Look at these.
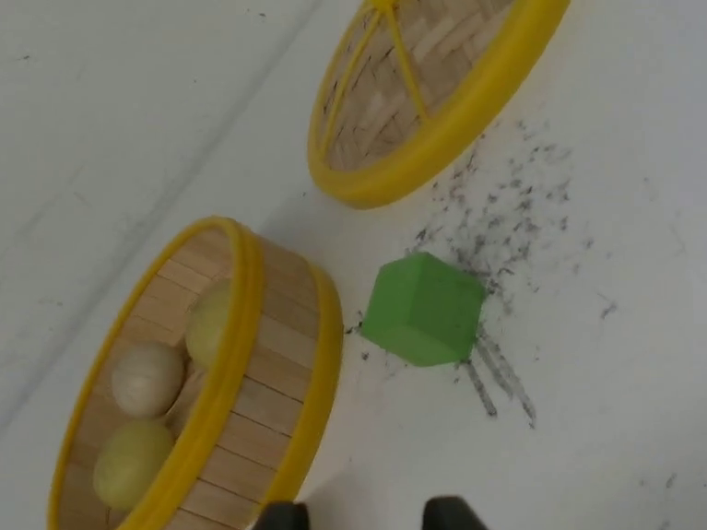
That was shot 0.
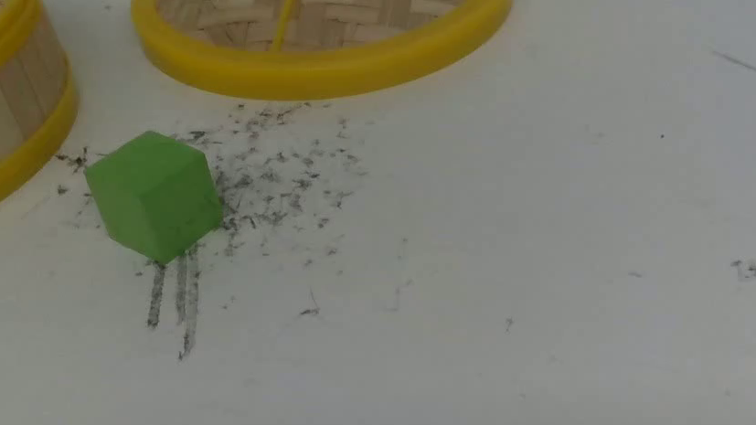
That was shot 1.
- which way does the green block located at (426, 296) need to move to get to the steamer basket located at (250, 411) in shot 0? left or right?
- Left.
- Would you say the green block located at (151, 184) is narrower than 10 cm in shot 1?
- Yes.
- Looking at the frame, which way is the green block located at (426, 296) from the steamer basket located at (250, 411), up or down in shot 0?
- Up.
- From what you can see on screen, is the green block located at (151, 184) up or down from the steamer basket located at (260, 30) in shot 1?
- Down.
